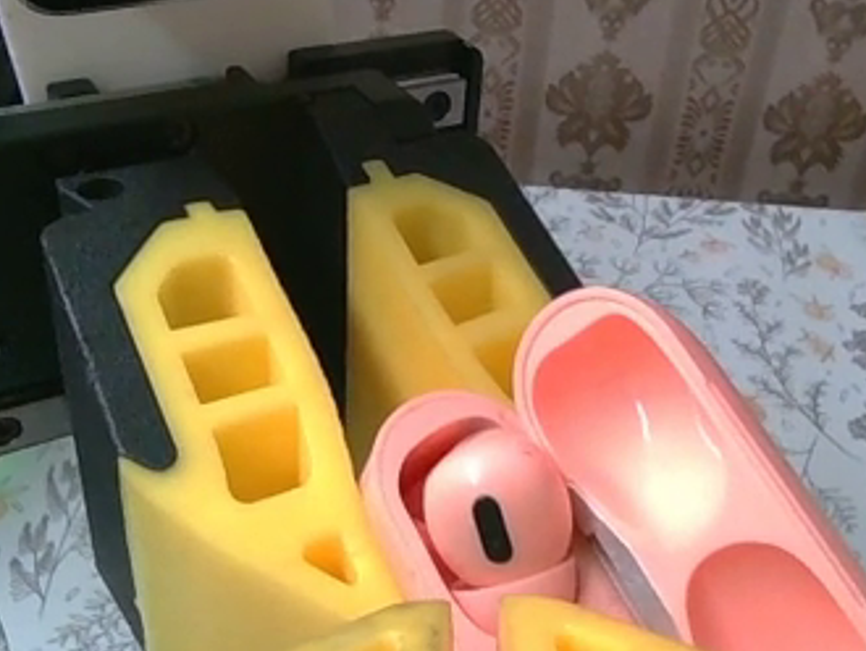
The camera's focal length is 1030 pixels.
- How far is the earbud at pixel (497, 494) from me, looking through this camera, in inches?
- 4.0 inches.
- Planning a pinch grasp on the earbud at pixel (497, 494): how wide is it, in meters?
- 0.015 meters.
